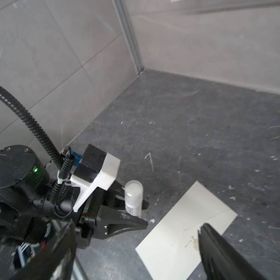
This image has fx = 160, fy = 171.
[INFO] TCP to the envelope at (176, 225) along tool axis: 183 mm
[INFO] end effector lateral offset to the envelope at (176, 225): Right: 94 mm
[INFO] depth to the small white tube at (134, 195): 218 mm
